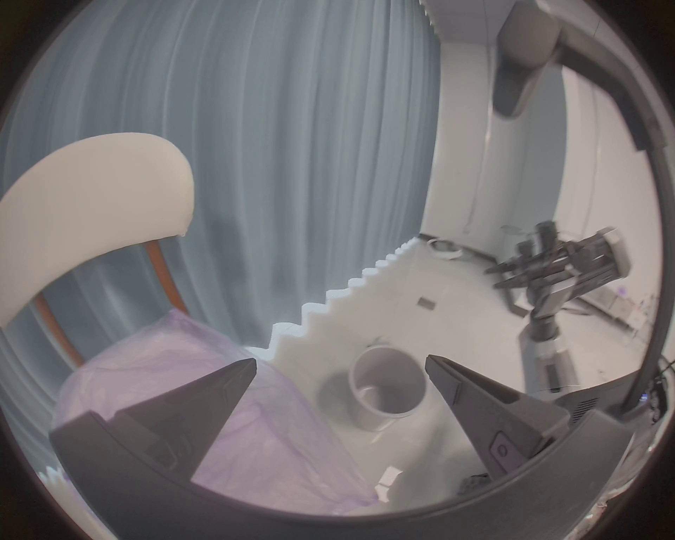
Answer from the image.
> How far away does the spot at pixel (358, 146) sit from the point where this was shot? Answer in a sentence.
In this image, the depth of the spot at pixel (358, 146) is roughly 74.7 centimetres.
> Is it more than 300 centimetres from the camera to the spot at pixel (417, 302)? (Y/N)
N
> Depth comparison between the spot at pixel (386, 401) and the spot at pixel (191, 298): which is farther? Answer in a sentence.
From the camera's viewpoint, the farther of the spot at pixel (386, 401) and the spot at pixel (191, 298) is the spot at pixel (386, 401).
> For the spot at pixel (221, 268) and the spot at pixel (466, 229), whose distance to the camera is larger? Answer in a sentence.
Out of the spot at pixel (221, 268) and the spot at pixel (466, 229), the one further from the camera is the spot at pixel (466, 229).
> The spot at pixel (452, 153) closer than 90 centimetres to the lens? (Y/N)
N
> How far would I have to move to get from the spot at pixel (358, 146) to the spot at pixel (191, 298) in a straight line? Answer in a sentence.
The actual distance between the spot at pixel (358, 146) and the spot at pixel (191, 298) is close to 88.2 centimetres.
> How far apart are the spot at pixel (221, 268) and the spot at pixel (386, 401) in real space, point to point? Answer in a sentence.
In the real scene, the spot at pixel (221, 268) and the spot at pixel (386, 401) are separated by 71.6 centimetres, point to point.
